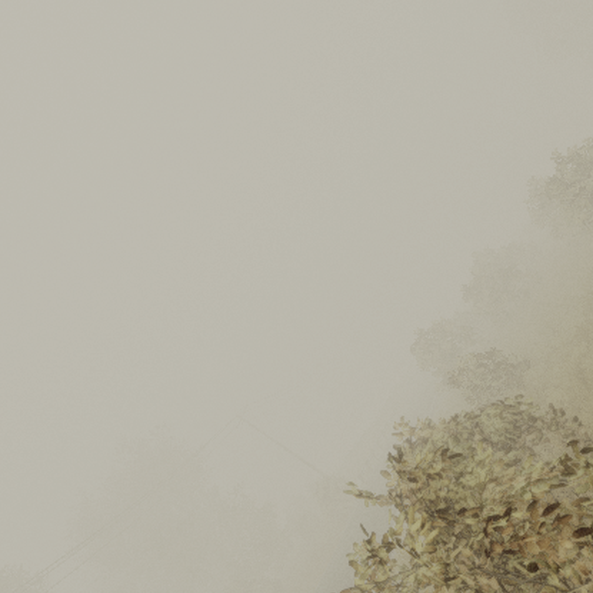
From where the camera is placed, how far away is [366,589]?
14.3 feet

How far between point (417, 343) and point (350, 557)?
64.4ft

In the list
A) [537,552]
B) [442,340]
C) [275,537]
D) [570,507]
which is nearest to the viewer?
[537,552]

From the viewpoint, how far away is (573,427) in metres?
7.24

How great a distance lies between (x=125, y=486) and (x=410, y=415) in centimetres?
2326

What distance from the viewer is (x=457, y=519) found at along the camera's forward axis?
4.74 meters

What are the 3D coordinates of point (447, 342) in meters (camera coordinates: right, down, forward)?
(7.66, 2.41, 22.64)

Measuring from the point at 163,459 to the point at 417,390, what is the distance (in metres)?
23.4

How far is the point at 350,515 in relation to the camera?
27888 millimetres

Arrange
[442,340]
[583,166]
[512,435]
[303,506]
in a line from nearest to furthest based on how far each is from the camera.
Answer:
1. [512,435]
2. [583,166]
3. [442,340]
4. [303,506]

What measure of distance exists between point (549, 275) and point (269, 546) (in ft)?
90.6

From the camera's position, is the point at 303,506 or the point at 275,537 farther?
the point at 303,506

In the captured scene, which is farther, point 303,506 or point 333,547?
point 303,506

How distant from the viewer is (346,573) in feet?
53.5

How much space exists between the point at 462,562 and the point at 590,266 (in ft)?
48.2

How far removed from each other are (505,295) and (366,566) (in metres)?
21.2

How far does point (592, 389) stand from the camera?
8661 millimetres

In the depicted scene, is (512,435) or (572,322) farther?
(572,322)

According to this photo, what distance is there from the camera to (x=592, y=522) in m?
3.66

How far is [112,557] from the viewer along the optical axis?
33.7 metres
